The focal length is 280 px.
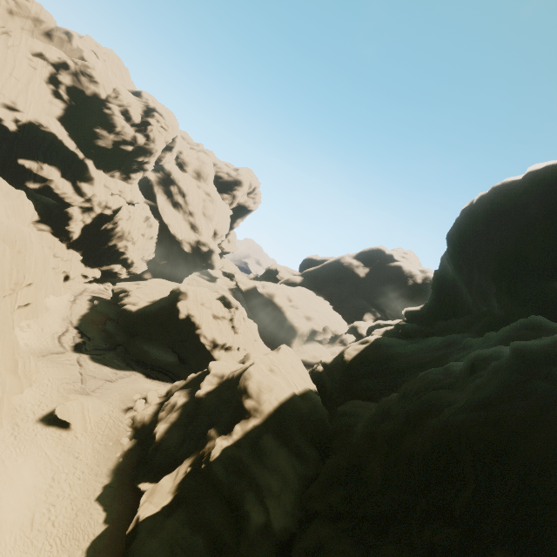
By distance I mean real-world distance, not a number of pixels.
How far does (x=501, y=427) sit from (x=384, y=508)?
8642mm

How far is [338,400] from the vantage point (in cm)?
3127

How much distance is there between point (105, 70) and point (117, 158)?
732 inches

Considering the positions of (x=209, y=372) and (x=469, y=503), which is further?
(x=209, y=372)

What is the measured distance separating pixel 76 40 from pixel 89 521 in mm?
72228

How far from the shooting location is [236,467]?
1955 centimetres

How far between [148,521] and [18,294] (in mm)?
29072

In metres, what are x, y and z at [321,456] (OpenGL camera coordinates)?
(3.59, -14.85, -23.23)

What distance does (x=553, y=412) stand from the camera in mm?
9633

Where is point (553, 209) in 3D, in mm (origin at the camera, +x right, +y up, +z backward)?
(27144, 6840, -27531)

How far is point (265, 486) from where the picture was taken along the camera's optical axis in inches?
732

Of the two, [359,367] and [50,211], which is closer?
[359,367]

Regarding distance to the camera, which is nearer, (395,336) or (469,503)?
(469,503)

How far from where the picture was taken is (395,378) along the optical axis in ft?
95.0

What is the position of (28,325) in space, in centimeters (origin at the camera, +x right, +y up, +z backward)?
(-2965, -562, -3300)

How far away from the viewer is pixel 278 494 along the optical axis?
18.4m

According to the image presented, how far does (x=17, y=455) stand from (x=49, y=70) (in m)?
58.6

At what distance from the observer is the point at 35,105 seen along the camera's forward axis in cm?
4459

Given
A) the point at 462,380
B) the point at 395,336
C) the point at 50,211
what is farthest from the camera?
the point at 50,211

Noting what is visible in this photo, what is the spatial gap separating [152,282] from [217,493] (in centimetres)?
4251

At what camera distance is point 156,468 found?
69.5 feet

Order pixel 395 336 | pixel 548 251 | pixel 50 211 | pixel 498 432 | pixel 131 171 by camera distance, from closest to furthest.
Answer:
pixel 498 432, pixel 548 251, pixel 395 336, pixel 50 211, pixel 131 171

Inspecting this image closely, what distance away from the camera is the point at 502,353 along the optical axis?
47.3 ft
